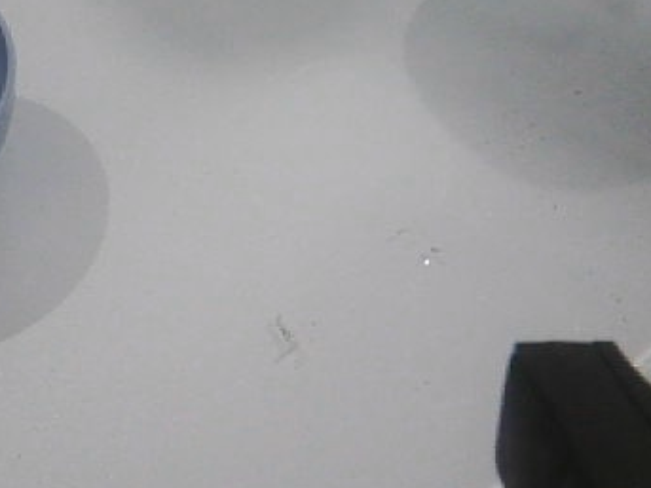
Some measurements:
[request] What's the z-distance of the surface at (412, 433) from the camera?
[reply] 36.1 centimeters
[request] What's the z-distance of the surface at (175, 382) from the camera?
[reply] 36.2 centimeters
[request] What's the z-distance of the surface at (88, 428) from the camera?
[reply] 35.0 centimeters
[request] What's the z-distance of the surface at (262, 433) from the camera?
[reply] 35.5 centimeters
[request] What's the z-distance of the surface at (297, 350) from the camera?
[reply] 37.4 centimeters
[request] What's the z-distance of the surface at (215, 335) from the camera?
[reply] 37.4 centimeters
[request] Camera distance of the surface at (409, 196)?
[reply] 41.5 centimeters
